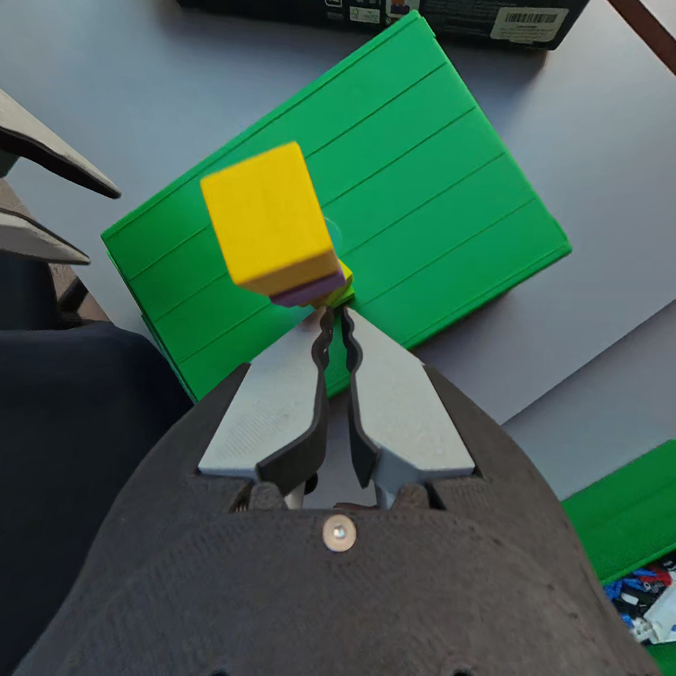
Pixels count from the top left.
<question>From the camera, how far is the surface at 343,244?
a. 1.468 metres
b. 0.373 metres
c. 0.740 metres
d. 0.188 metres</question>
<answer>d.</answer>
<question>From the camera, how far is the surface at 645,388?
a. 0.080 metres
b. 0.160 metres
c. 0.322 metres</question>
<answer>c.</answer>
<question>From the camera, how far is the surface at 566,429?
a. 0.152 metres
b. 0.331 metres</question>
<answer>b.</answer>
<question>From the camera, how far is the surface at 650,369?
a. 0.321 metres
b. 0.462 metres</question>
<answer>a.</answer>
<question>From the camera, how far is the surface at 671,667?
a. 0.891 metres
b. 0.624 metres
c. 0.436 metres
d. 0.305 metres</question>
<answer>d.</answer>
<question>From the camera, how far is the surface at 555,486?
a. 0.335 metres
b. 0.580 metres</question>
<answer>a.</answer>
